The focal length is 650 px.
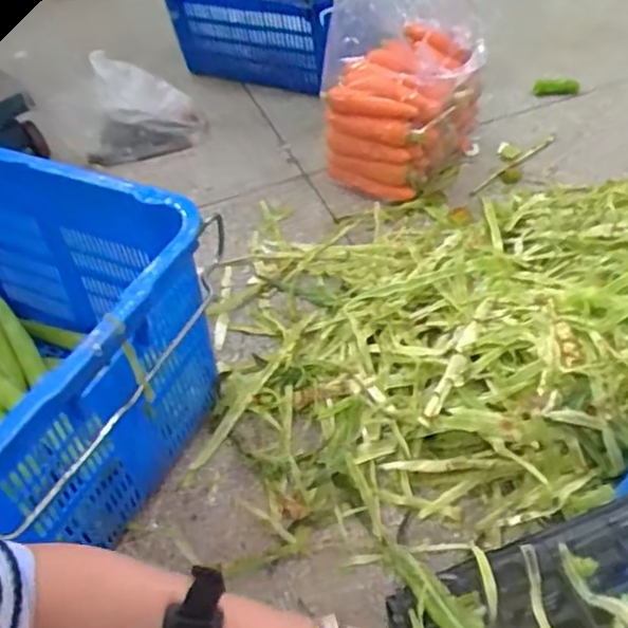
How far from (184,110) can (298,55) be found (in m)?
0.297

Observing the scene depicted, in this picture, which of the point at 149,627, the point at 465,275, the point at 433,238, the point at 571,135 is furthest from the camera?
the point at 571,135

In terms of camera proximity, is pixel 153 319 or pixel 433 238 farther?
pixel 433 238

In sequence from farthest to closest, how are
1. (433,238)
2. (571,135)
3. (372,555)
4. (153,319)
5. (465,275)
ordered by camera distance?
(571,135)
(433,238)
(465,275)
(372,555)
(153,319)

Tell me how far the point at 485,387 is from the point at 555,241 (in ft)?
1.187

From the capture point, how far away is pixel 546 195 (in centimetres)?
127.5

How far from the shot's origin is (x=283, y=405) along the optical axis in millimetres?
1011

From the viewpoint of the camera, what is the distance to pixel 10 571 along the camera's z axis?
1.223 ft

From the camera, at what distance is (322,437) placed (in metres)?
0.965

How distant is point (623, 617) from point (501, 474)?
406mm

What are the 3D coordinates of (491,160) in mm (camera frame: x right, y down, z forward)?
(384, -334, 1404)

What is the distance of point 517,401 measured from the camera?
2.917 ft

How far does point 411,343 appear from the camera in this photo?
3.409ft

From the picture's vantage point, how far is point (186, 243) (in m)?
0.780

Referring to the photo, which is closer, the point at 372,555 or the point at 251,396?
the point at 372,555

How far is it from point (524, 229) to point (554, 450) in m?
0.473

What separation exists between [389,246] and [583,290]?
0.376m

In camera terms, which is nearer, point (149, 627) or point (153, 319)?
point (149, 627)

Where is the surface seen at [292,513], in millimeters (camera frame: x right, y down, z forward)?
(-30, 279, 904)

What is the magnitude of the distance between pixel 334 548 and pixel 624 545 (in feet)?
1.403

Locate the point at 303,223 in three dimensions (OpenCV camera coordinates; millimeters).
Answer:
(-20, -183, 1312)

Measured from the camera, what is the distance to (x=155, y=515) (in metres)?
0.929

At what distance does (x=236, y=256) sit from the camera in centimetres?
125.8
